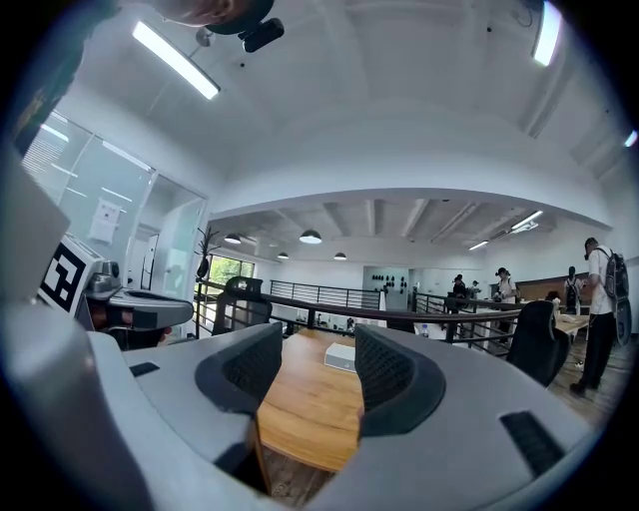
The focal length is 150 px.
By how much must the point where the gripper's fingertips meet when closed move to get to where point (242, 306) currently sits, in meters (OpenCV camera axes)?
(-0.630, 0.397, 0.985)

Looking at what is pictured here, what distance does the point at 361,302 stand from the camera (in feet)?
20.542

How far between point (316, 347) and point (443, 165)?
2.170 meters

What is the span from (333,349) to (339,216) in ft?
17.401

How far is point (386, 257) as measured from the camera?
5987 mm

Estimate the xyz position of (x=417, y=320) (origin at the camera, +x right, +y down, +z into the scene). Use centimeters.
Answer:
(83.5, 60.0, 109.4)

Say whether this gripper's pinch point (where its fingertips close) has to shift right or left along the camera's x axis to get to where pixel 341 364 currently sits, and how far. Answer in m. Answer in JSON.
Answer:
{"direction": "right", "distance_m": 0.118}

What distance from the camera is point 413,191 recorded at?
1360 millimetres

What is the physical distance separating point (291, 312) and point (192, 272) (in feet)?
13.409

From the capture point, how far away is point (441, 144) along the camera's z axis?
4.324ft

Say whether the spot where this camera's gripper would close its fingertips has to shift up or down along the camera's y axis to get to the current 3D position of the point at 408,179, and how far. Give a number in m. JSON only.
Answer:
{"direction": "up", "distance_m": 0.816}

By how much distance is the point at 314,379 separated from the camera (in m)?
0.564

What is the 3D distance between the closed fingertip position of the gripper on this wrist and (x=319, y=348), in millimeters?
989

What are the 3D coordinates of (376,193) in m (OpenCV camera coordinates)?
(0.606, -0.633, 1.512)

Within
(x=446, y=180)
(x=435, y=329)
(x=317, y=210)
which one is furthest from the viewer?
(x=317, y=210)

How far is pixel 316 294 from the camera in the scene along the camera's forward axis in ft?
22.951

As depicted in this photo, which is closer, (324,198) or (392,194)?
(392,194)

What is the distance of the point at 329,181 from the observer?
167.4 cm

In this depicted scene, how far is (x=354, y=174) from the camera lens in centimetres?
159.1

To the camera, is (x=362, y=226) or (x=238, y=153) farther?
(x=362, y=226)

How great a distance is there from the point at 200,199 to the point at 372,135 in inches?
115.81

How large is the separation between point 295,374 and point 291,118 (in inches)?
124.24

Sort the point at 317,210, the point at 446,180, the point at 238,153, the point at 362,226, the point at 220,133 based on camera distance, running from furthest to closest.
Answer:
the point at 362,226 > the point at 317,210 > the point at 238,153 > the point at 220,133 > the point at 446,180

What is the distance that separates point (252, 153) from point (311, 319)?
3.067m

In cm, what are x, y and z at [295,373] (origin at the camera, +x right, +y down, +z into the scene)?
(-12.4, 58.5, 59.3)

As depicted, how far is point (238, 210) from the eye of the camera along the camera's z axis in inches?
86.05

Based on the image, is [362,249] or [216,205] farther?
[362,249]
